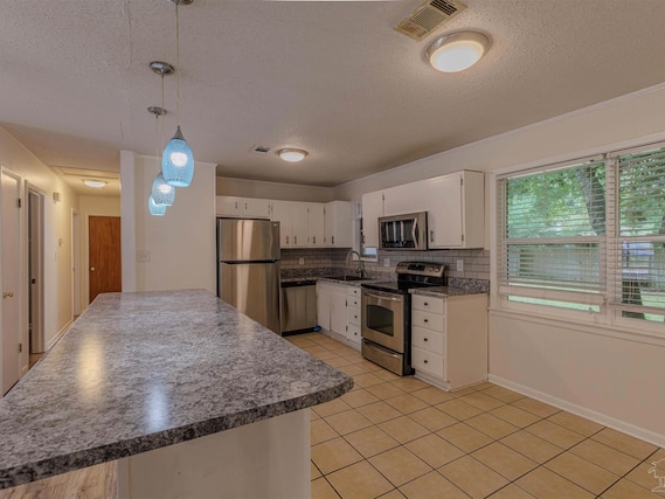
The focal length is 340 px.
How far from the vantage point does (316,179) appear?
530 centimetres

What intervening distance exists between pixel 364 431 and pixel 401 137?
2.57 metres

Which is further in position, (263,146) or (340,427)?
(263,146)

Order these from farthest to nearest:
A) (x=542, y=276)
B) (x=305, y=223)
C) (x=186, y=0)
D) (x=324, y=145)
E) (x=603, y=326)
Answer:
(x=305, y=223)
(x=324, y=145)
(x=542, y=276)
(x=603, y=326)
(x=186, y=0)

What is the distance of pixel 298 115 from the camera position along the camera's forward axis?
8.96ft

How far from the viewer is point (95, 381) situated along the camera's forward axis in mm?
1040

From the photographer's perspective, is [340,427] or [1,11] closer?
[1,11]

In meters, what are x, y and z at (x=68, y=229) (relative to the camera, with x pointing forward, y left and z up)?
(5.77, 4.37, 0.33)

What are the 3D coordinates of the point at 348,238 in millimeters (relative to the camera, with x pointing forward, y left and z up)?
(5421, -265, 168)

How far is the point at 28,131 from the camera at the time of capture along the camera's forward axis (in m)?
3.14

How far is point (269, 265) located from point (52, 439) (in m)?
3.85

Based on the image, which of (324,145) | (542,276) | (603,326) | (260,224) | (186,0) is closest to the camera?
(186,0)

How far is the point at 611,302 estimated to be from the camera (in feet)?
7.97

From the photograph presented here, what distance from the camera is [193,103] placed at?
2514 millimetres

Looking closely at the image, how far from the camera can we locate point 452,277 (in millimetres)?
3658

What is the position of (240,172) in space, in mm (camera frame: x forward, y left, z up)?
(4777, 1278, 1072)

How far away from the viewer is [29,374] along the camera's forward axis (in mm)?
1104

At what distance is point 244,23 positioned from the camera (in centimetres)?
164

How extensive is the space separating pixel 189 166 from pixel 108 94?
3.64ft

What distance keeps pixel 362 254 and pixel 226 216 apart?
2062 mm

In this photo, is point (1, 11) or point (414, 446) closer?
point (1, 11)

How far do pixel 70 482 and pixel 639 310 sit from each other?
3.72m

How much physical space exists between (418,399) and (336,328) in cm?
196
